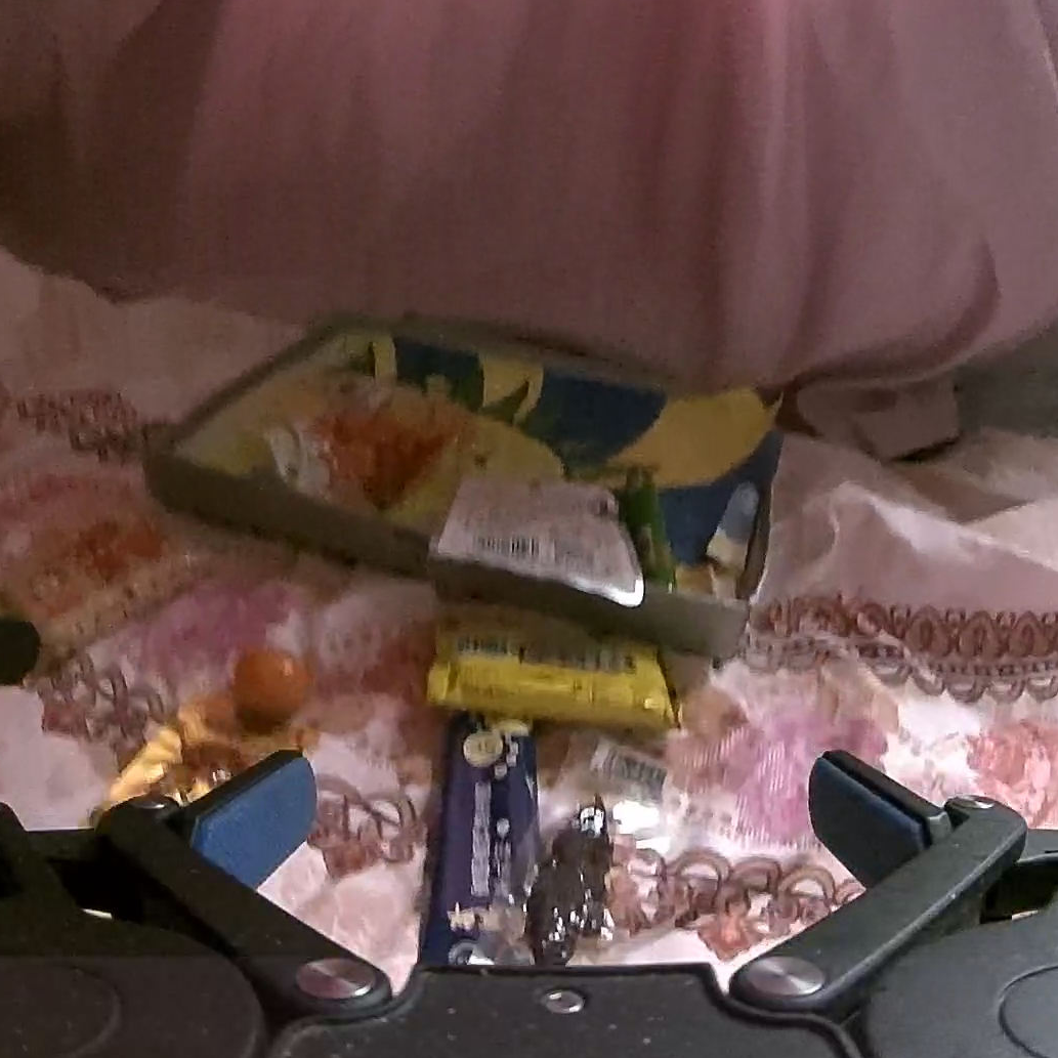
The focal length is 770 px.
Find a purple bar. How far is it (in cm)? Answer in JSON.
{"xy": [479, 829], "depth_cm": 27.1}
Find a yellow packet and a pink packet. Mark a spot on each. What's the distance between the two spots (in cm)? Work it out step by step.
Yellow packet: at (548, 676), depth ≈ 32.7 cm
Pink packet: at (97, 564), depth ≈ 34.2 cm
Gap in the image plane ≈ 23.7 cm
Depth gap = 34.2 - 32.7 = 1.5 cm
Distance = sqrt(gap in the image plane^2 + depth gap^2) = sqrt(23.7^2 + 1.5^2) = 23.7 cm
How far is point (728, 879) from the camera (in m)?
0.269
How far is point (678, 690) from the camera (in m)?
0.349
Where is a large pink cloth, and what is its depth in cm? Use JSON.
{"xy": [606, 103], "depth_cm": 58.7}
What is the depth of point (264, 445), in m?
0.395
